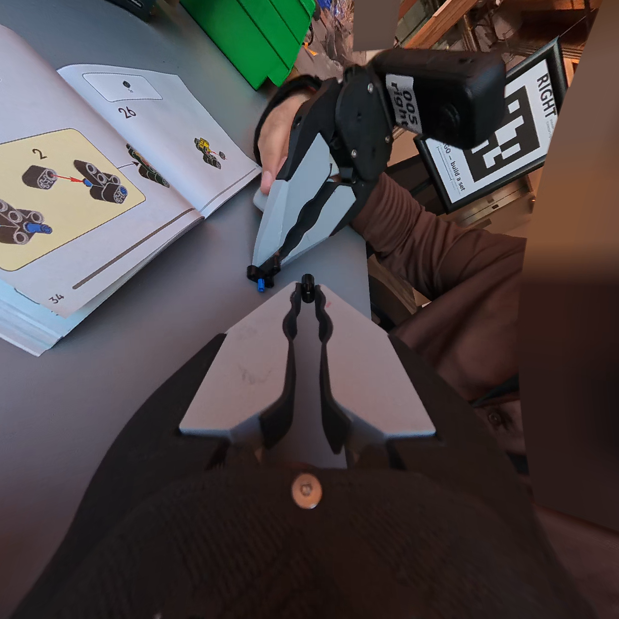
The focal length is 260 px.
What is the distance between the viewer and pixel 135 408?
0.356 feet

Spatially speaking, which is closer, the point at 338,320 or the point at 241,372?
the point at 241,372

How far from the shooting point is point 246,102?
0.317 metres

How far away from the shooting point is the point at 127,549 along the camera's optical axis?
43mm

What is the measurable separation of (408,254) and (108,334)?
1.425 ft

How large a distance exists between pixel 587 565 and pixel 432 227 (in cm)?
40.0

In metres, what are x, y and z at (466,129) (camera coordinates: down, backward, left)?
(-0.109, -0.157, -0.095)

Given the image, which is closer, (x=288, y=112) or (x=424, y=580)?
(x=424, y=580)

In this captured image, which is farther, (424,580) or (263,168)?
(263,168)

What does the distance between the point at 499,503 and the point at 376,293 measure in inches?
18.15

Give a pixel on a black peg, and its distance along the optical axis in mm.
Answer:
(307, 284), 141 mm

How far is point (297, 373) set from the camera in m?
0.188

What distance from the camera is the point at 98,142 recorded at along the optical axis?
0.389ft

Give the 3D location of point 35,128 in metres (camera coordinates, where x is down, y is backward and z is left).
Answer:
(-0.071, -0.101, 0.107)

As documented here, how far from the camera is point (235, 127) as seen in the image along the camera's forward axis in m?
0.269

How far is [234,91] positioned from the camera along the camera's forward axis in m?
0.304

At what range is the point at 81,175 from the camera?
0.109m

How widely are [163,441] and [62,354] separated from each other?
0.233ft
